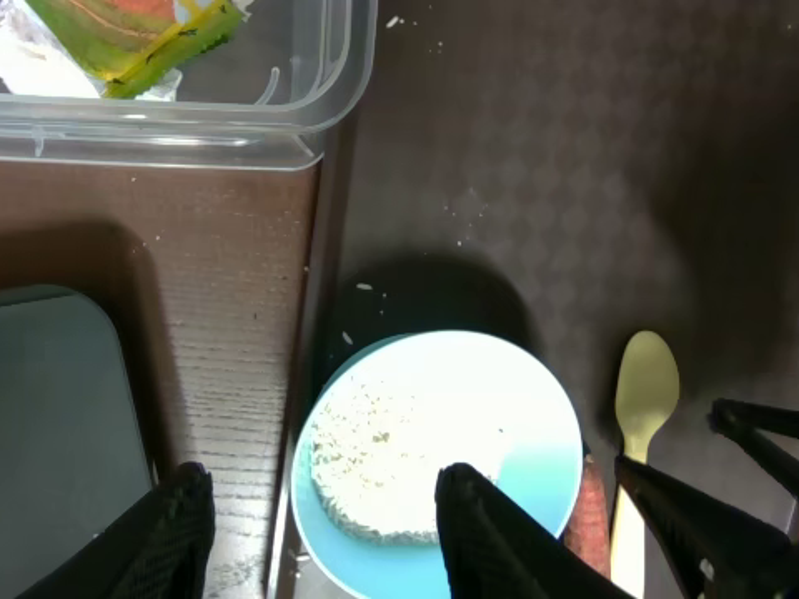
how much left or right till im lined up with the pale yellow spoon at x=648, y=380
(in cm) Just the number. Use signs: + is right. 16.5
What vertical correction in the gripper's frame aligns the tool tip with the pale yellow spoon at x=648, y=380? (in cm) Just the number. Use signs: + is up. -8.3
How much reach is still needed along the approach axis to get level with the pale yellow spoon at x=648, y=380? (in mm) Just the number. 156
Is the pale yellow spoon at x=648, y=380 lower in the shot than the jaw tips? no
